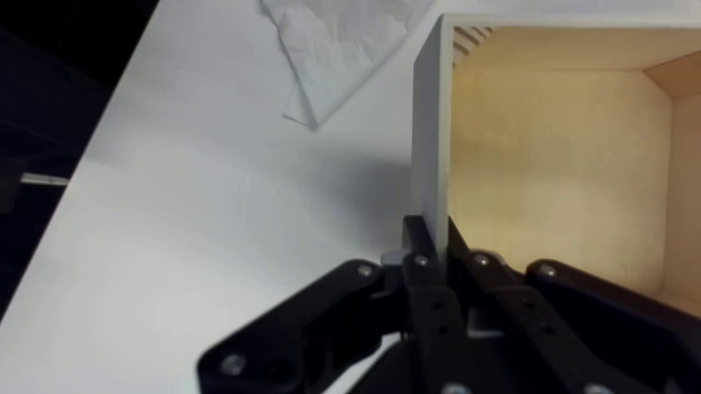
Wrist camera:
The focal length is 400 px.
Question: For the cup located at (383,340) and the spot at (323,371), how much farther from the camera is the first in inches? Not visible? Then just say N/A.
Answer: N/A

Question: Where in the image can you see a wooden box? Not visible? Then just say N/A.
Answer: (558,158)

